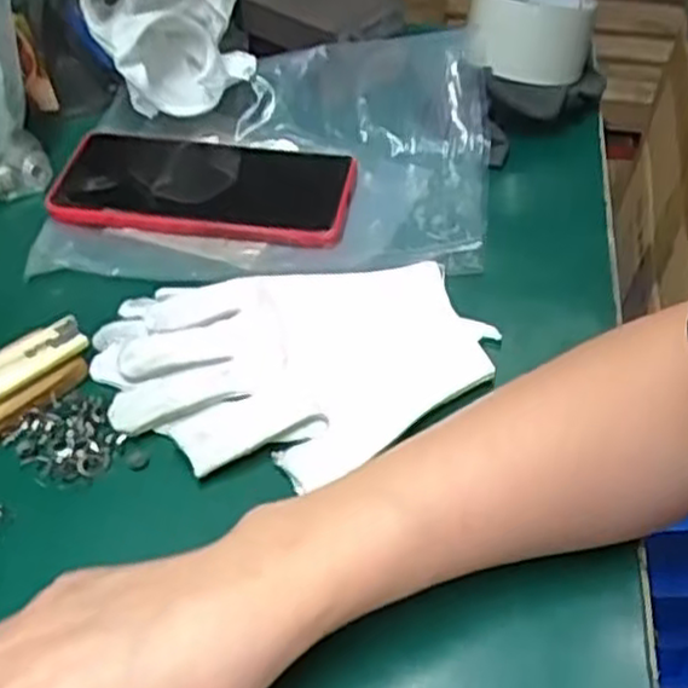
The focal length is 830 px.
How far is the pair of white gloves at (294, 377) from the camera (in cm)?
39.6
